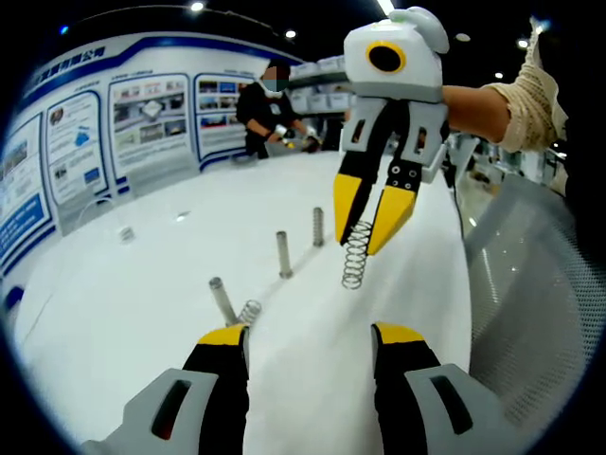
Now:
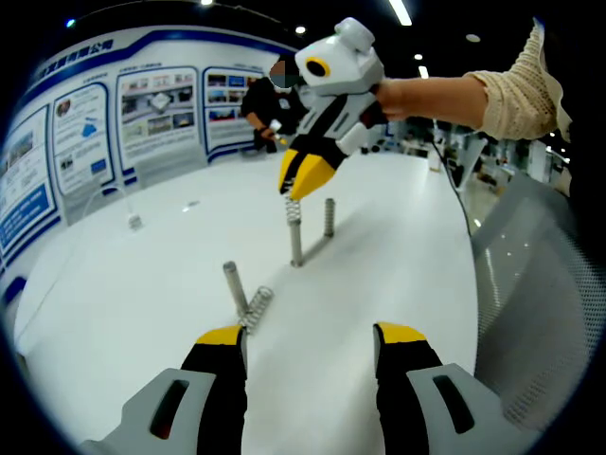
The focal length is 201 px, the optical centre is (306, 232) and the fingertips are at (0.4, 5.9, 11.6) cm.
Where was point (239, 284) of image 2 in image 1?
[226, 299]
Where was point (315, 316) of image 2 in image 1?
[304, 327]
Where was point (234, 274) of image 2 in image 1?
[220, 290]
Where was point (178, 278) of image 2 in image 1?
[168, 291]
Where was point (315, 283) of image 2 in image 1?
[305, 293]
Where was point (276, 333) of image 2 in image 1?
[264, 345]
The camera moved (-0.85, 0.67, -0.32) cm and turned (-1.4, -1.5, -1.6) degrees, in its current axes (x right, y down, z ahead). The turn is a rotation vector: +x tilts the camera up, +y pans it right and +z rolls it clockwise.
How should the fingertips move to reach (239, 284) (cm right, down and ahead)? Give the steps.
Same point in image 1: (226, 299)
Lens distortion: small
Without the rotation = (226, 299) rotated by (1.4, 1.5, 1.6) degrees = (231, 291)
Shift in x = 231 − 239 = -8 px, too small to triangulate
Depth ≈ 15.7 cm
Right of the camera ≈ -5.6 cm
Down from the camera ≈ 4.4 cm
From the fingertips = (right, down, depth) − fingertips = (-5.6, 4.4, 15.7) − (0.4, 5.9, 11.6) = (-6.0, -1.5, 4.1) cm
Between the fingers? no
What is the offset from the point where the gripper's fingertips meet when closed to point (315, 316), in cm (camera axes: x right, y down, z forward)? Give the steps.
Same point in image 1: (304, 327)
Lens distortion: small
Without the rotation = (304, 327) rotated by (1.4, 1.5, 1.6) degrees = (307, 321)
Shift in x = 307 − 315 = -8 px, too small to triangulate
Depth ≈ 17.4 cm
Right of the camera ≈ 0.9 cm
Down from the camera ≈ 7.7 cm
From the fingertips = (right, down, depth) − fingertips = (0.9, 7.7, 17.4) − (0.4, 5.9, 11.6) = (0.5, 1.8, 5.8) cm
Between the fingers? no
